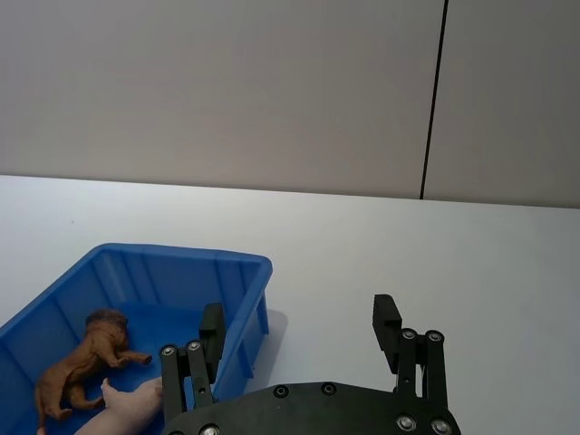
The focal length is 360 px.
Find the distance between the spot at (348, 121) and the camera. 49.1 cm
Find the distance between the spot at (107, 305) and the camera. 34.3 cm
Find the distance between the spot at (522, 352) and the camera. 29.0 cm
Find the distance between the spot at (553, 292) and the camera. 34.2 cm
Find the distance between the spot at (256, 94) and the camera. 50.0 cm
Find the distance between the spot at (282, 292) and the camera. 37.1 cm
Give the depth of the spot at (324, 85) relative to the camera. 47.4 cm
